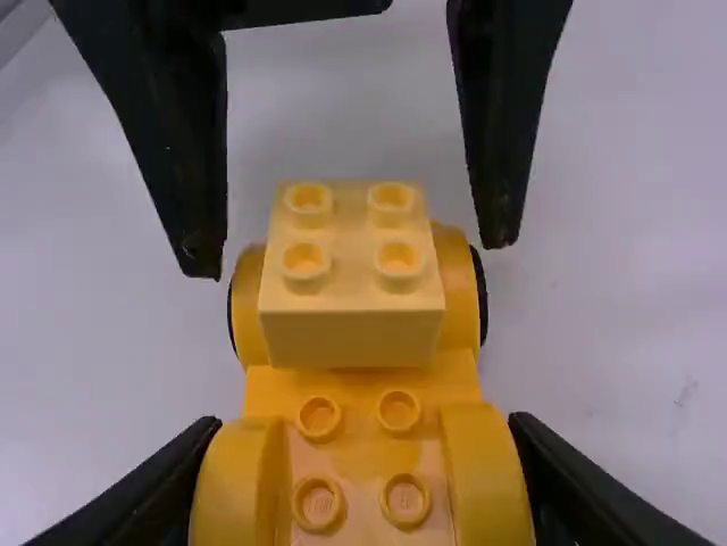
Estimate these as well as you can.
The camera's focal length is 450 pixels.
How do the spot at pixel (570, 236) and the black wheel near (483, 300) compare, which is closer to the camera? the black wheel near (483, 300)
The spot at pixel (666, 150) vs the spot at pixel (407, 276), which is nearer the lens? the spot at pixel (407, 276)
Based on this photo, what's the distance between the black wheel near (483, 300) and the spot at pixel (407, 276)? 1.4 inches
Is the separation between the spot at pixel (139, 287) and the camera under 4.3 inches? no
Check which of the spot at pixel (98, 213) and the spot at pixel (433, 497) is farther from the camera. the spot at pixel (98, 213)
